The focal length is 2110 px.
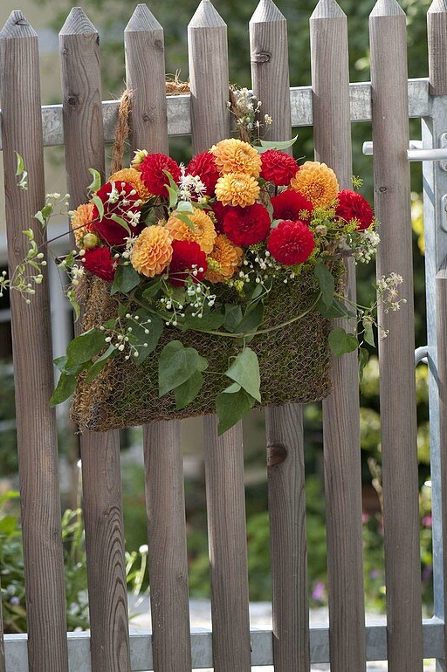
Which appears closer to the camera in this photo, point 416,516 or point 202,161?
point 202,161

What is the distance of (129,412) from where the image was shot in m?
4.52

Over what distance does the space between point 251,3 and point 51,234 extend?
198cm

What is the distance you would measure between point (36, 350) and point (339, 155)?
84 cm

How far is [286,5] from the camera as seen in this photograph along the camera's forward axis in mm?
13911

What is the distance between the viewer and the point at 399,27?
16.3ft

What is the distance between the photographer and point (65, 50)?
476cm

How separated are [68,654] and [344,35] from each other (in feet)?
5.25

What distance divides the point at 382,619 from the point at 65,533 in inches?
108

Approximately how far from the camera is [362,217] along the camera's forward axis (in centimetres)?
453

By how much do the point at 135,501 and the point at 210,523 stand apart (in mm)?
9965

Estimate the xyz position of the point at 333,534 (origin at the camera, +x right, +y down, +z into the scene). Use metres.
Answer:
(0.27, 0.48, 5.14)

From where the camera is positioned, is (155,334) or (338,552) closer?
(155,334)

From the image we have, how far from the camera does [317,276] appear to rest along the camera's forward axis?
4.45 metres

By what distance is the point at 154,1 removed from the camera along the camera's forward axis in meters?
13.7

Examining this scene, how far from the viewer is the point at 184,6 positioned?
1380 centimetres

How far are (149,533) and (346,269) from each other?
31.9 inches

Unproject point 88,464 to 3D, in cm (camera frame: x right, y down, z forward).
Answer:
(-32, 30, 498)

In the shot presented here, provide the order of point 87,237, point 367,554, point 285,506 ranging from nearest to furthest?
point 87,237 < point 285,506 < point 367,554

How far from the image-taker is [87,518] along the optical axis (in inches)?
197

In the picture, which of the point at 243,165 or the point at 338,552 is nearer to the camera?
the point at 243,165

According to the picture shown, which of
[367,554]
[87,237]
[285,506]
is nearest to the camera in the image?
[87,237]

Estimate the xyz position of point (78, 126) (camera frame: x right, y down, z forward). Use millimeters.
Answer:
(-327, -473, 4776)
